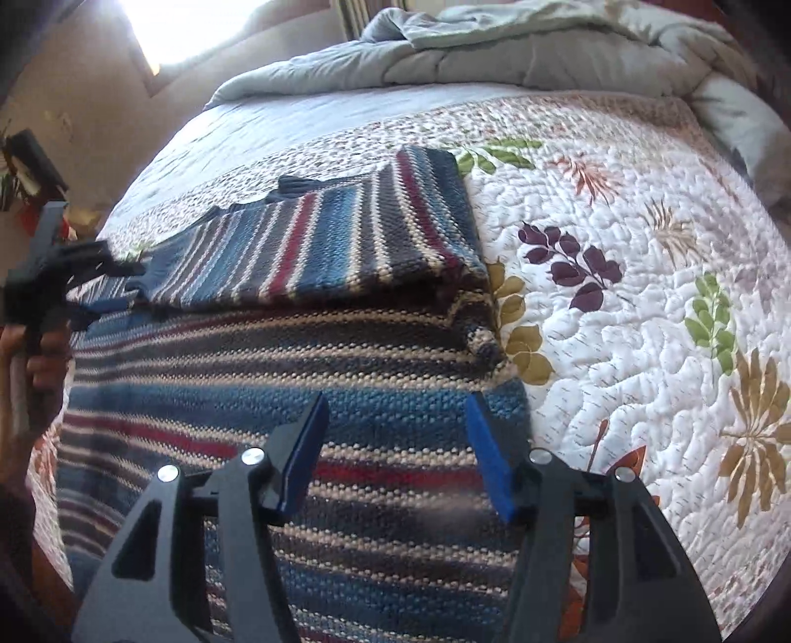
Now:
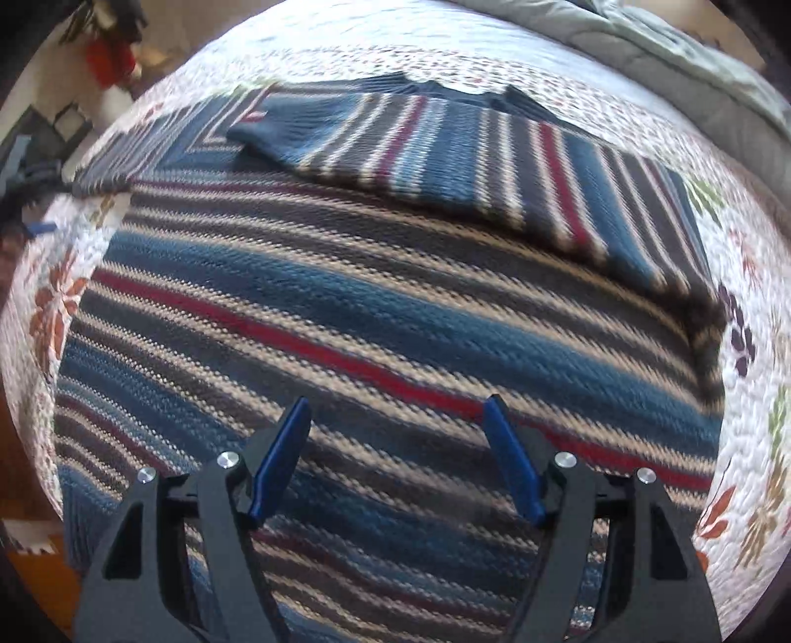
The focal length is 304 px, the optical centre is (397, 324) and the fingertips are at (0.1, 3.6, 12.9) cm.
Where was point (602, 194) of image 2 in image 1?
[335, 233]
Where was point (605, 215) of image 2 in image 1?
[326, 252]
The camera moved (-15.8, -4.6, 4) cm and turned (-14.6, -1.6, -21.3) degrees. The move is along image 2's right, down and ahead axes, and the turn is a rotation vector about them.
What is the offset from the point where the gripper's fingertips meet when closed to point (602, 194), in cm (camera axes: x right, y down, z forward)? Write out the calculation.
Match in image 1: (335, 233)
Lens distortion: too large to triangulate
Depth by eye: about 16.7 cm
Right of the camera: about 14.8 cm
Down from the camera: about -9.4 cm
From the fingertips = (right, down, depth) - fingertips = (14.8, -9.4, 16.7) - (0.1, 3.6, 12.9) = (14.7, -13.0, 3.8) cm
Would closing now pinch that exact spot? no
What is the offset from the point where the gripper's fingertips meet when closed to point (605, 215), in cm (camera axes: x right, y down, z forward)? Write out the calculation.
Match in image 1: (326, 252)
Lens distortion: too large to triangulate
Depth by eye: about 16.0 cm
Right of the camera: about 14.0 cm
Down from the camera: about -7.4 cm
From the fingertips = (right, down, depth) - fingertips = (14.0, -7.4, 16.0) - (0.1, 3.6, 12.9) = (13.9, -11.0, 3.1) cm
Would closing now pinch that exact spot? no
